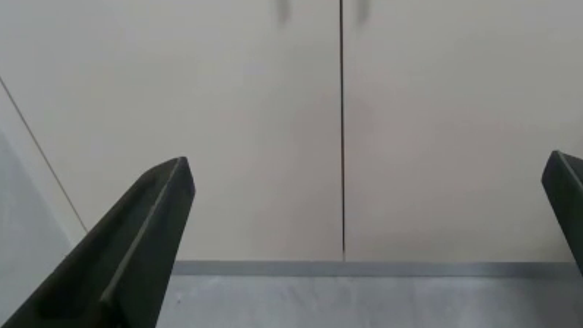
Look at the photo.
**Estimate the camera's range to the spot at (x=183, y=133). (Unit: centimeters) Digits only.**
64.4

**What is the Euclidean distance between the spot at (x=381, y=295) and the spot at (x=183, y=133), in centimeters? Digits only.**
50.0

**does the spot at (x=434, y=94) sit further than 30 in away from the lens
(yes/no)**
No.

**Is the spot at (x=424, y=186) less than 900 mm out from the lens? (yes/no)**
Yes.

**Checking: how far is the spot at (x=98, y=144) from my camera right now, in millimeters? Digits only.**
672

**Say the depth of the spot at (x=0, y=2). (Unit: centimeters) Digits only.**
54.6

